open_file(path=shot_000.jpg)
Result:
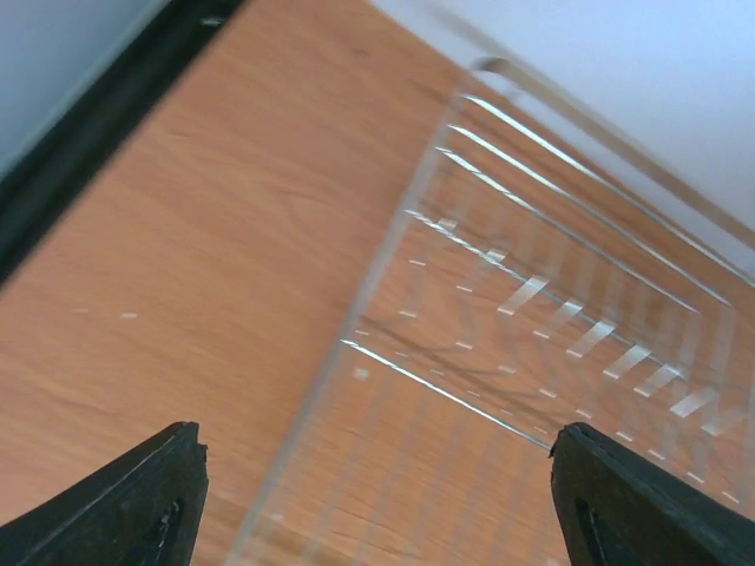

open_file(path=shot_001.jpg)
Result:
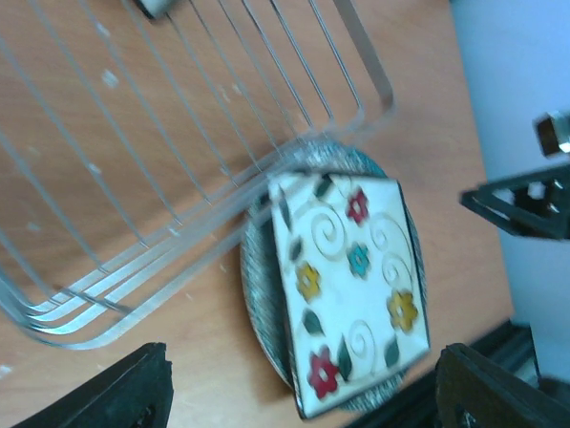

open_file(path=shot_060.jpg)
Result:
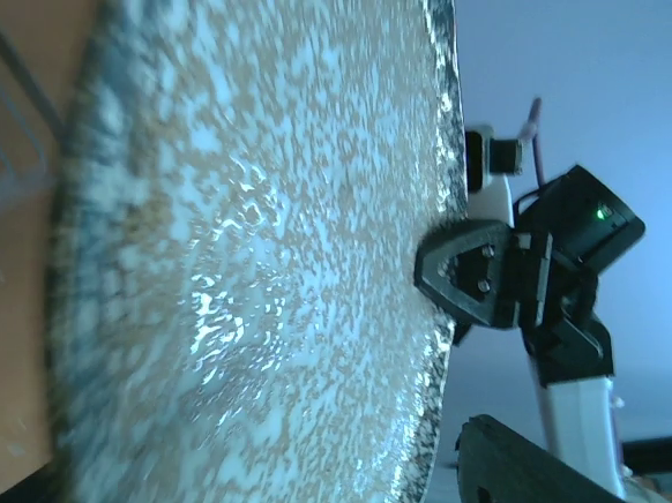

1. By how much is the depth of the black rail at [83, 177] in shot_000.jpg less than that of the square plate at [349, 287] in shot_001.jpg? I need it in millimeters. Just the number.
64
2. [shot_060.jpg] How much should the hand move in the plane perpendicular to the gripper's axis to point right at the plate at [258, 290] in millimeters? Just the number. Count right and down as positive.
[-12, -23]
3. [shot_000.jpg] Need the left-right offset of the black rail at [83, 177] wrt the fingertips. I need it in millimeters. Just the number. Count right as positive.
-203
